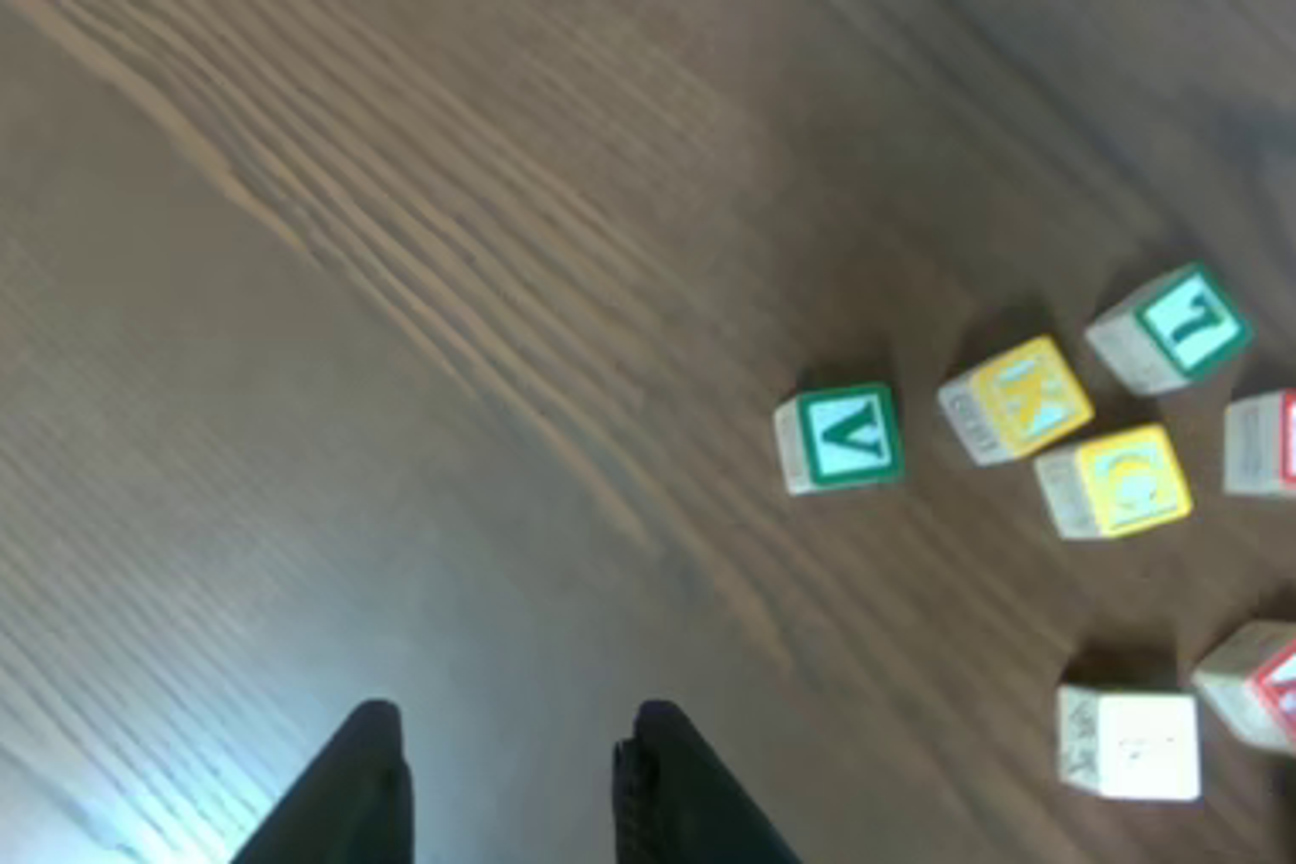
Prompt: From the camera's view, which of the two is not the leftmost: the pale block seen at <1127, 733> or the green-marked cube seen at <841, 447>?
Response: The pale block

Prompt: Measuring in pixels up from the bottom edge of the photo, is the green-marked cube seen at <841, 447> at a greater height than the pale block seen at <1127, 733>?
Response: Yes

Prompt: If the robot shifts sideways to the camera's left, does it go away from or toward the pale block seen at <1127, 733>?
Response: Away from

